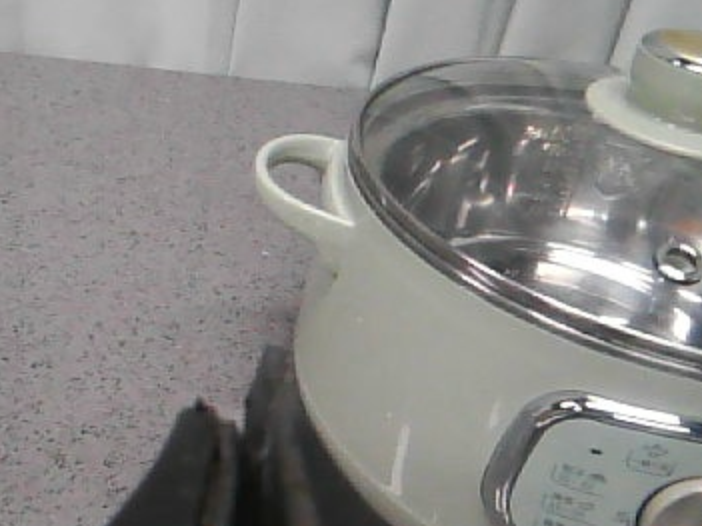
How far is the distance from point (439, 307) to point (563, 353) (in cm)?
4.3

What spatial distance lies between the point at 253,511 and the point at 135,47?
0.695 meters

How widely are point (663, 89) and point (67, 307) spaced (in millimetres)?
297

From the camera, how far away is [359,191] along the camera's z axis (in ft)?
1.211

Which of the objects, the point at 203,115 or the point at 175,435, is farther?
the point at 203,115

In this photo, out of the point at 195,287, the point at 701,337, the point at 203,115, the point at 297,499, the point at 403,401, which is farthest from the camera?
the point at 203,115

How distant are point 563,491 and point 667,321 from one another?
19.1cm

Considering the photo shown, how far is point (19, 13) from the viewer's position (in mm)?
728

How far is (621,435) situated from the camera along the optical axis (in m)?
0.314

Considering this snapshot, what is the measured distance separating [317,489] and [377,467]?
0.279 m

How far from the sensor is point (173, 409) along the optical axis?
1.451ft

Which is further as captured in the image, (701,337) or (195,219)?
(195,219)

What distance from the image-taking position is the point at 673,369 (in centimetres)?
30.6

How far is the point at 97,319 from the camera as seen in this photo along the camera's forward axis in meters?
0.487

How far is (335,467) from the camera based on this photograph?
0.347 ft

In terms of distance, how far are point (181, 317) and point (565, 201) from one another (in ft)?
0.667

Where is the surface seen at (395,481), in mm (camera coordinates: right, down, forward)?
(16, 81, 367)

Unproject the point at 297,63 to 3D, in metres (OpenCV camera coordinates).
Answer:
(-0.043, -0.159, 0.777)

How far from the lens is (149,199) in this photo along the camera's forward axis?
1.949ft

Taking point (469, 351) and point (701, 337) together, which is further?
point (701, 337)

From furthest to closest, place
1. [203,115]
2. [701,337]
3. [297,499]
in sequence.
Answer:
[203,115], [701,337], [297,499]

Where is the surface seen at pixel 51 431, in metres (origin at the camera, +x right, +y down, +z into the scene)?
(-0.130, 0.073, 0.416)

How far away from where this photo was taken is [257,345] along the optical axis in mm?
493
